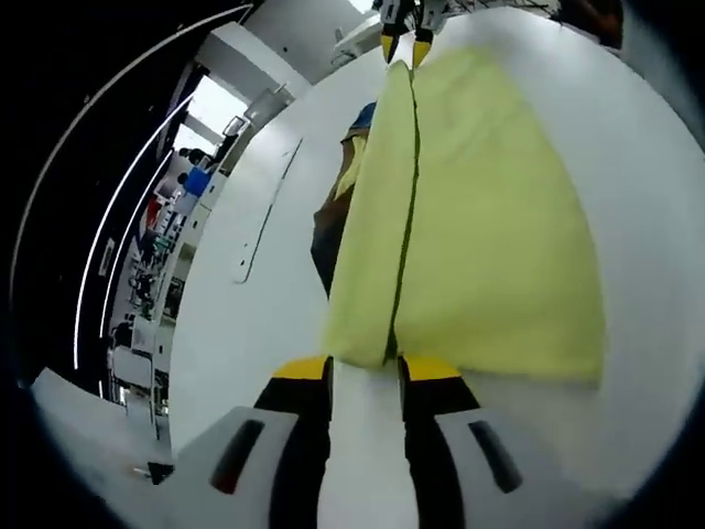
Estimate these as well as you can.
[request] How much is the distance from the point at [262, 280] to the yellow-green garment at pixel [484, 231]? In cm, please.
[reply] Approximately 24 cm.
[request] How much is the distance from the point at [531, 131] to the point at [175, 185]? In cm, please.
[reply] Approximately 540 cm.
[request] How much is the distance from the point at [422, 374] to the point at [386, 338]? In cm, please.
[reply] Approximately 4 cm.
